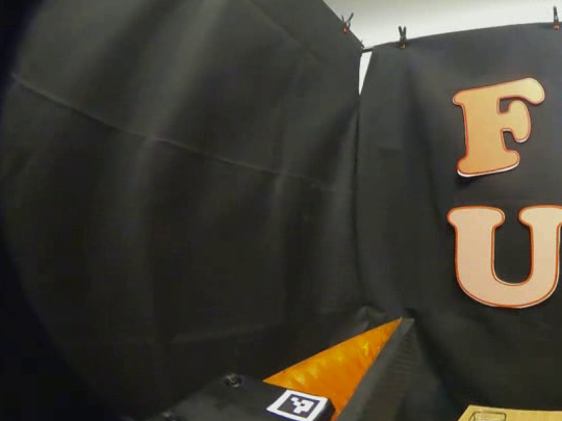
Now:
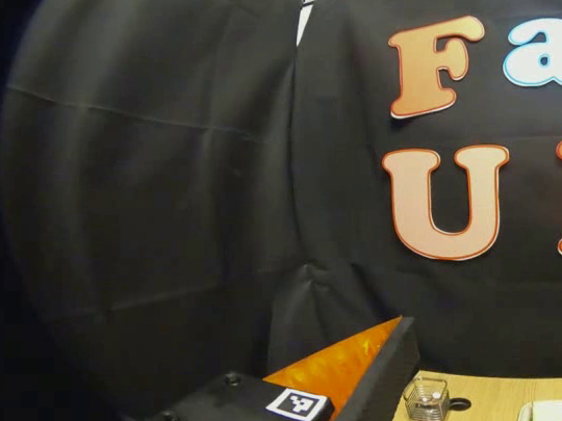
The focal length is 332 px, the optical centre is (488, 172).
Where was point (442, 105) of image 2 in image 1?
[507, 166]
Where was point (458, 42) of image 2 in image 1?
[520, 104]
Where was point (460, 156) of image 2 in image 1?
[524, 215]
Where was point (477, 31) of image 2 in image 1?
[537, 94]
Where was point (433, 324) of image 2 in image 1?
[491, 366]
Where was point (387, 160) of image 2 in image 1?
[452, 215]
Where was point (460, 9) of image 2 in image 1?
[520, 70]
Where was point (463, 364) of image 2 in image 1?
[521, 401]
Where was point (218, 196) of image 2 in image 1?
[286, 238]
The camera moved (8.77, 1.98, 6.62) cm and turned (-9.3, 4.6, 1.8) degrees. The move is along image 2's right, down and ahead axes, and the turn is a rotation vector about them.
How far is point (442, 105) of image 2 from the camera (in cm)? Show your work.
Same point in image 1: (507, 166)
Lens distortion: too large to triangulate
Estimated depth ≈ 76.2 cm
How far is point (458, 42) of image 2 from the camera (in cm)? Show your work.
Same point in image 1: (520, 104)
Lens distortion: too large to triangulate
Estimated depth ≈ 77.2 cm
